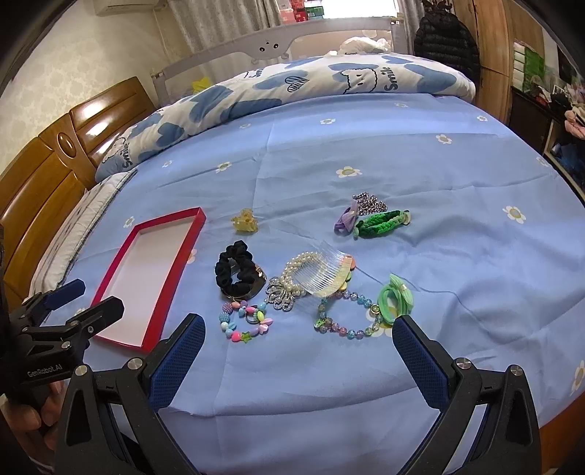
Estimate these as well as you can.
Are the camera and the point at [412, 392] separated by more than 10 inches?
Answer:
No.
Are the camera and the point at [472, 349] separated by more than 3 inches?
Answer:
Yes.
Are the camera and the point at [377, 203] separated by more than 8 inches?
Answer:
Yes.
